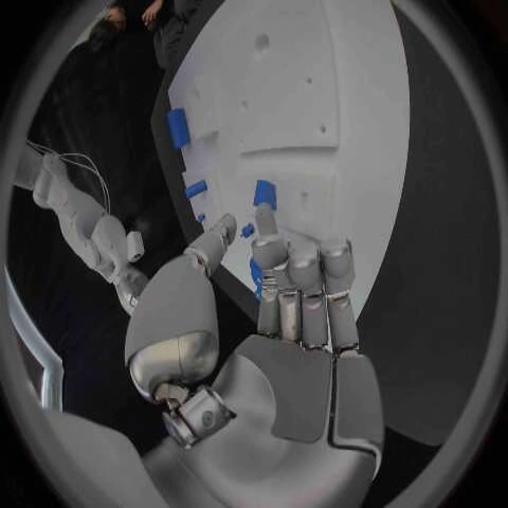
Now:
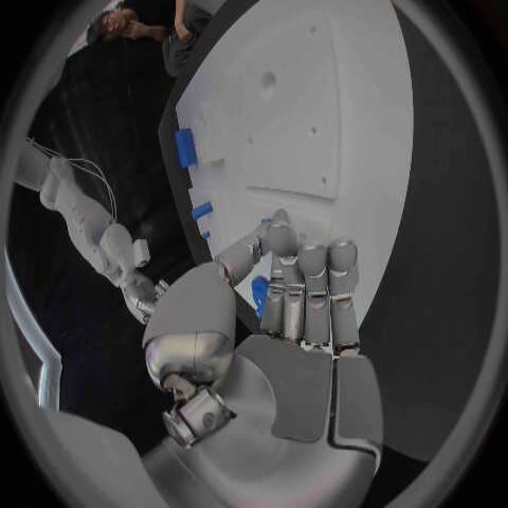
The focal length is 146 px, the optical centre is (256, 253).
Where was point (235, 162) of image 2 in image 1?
[229, 131]
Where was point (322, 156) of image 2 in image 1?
[319, 105]
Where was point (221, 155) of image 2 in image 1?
[215, 126]
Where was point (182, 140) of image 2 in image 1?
[175, 120]
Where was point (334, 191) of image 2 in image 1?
[335, 139]
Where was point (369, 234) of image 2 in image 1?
[375, 185]
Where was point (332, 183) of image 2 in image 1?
[332, 131]
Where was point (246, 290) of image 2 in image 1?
[243, 269]
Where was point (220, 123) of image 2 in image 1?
[213, 94]
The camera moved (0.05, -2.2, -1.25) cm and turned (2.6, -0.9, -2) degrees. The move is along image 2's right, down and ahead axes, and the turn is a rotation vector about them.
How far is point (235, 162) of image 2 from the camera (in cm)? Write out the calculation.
Match in image 1: (229, 131)
Lens distortion: too large to triangulate
Depth by eye: about 17.7 cm
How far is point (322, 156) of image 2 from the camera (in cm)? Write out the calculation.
Match in image 1: (319, 105)
Lens distortion: too large to triangulate
Depth by eye: about 9.5 cm
